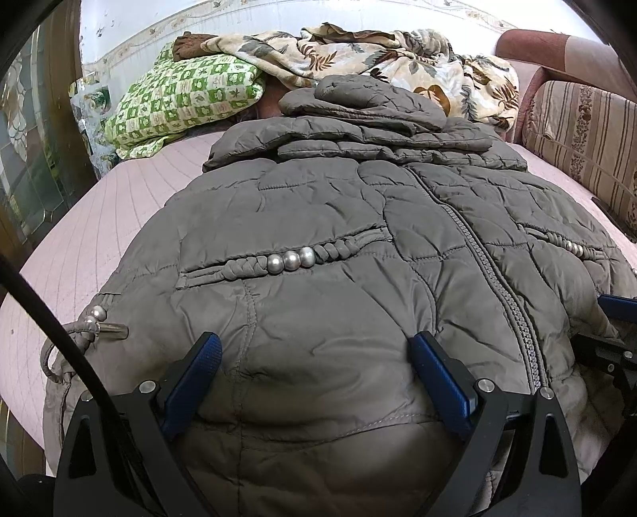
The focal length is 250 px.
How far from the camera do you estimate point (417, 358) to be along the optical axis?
9.1cm

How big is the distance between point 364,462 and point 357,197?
0.173 m

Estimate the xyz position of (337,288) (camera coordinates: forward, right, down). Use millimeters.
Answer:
(125, 10, 12)

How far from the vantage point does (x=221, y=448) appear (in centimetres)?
6.8

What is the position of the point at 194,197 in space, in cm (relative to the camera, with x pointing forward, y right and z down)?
(20.1, -11.4, -6.3)

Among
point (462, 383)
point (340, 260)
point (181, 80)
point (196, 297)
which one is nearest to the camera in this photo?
point (462, 383)

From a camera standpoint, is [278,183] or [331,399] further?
[278,183]

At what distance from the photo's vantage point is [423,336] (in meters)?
0.095

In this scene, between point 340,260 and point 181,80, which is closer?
point 340,260

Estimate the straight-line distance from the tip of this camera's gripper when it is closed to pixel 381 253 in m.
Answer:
0.058

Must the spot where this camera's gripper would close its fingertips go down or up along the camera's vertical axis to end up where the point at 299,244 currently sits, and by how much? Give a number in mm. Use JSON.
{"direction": "up", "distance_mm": 47}

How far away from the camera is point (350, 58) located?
48.7cm

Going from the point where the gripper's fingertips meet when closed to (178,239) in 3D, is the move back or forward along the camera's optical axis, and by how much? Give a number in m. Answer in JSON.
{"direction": "forward", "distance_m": 0.025}

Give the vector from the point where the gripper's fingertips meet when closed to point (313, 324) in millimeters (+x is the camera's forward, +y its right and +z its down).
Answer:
(-21, -2, -8)

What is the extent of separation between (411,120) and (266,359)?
30.8 centimetres

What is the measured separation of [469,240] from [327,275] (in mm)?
99

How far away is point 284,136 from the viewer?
256 mm

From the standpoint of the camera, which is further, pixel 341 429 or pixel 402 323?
pixel 402 323

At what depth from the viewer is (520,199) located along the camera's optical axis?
0.188 meters

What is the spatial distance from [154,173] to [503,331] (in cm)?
58.9

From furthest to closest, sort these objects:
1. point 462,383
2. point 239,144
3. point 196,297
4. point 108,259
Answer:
point 239,144 → point 108,259 → point 196,297 → point 462,383

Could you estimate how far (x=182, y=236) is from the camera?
0.157 m

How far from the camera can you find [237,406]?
0.082m

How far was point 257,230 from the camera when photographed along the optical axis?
156 mm

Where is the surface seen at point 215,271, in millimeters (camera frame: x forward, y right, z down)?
(134, -59, 4)

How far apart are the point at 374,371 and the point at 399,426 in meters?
0.025

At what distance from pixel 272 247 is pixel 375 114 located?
0.233 metres
